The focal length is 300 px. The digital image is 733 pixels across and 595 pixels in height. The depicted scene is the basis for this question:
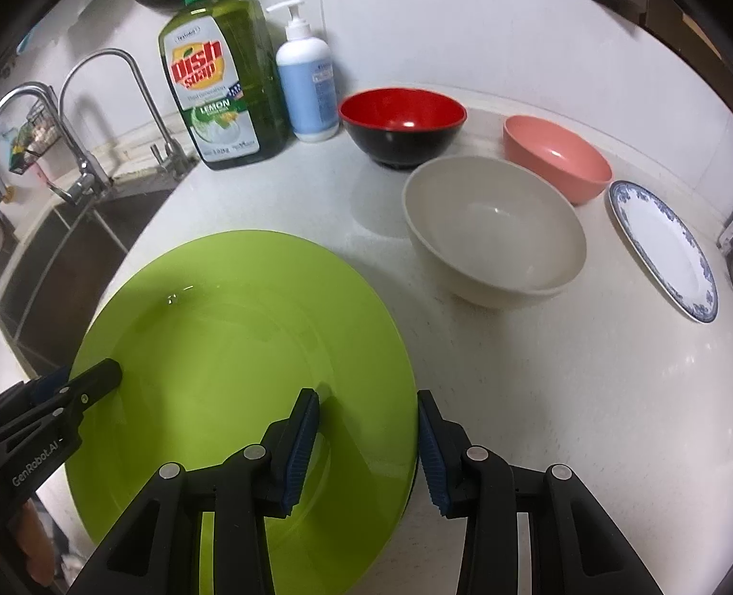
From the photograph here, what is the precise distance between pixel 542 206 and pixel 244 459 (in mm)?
239

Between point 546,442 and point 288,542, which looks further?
point 546,442

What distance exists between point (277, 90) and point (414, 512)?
39.3cm

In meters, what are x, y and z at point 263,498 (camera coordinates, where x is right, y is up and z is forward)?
(-0.027, -0.051, 0.059)

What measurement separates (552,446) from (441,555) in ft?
0.306

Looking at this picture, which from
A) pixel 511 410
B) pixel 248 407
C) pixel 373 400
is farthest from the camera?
pixel 511 410

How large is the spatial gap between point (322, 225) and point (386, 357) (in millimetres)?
156

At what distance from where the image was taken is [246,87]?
225 mm

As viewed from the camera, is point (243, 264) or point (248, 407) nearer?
point (248, 407)

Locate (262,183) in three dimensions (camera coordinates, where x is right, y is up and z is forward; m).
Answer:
(-0.110, 0.123, 0.283)

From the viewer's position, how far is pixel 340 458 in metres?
0.099

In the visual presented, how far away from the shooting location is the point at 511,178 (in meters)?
0.198

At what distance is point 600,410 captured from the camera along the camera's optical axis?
143mm

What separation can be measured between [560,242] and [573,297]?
48 millimetres

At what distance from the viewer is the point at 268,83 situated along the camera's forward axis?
24.2 centimetres

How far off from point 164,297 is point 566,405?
0.269 meters

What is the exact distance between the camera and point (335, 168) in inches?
11.24

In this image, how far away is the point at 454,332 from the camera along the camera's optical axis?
7.20 inches

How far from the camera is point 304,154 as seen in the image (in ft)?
1.008

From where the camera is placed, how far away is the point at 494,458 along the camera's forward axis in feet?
0.225

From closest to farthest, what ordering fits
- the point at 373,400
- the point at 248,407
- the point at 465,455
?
the point at 465,455 < the point at 373,400 < the point at 248,407

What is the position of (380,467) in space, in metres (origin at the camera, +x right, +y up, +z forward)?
(0.005, -0.060, 0.092)
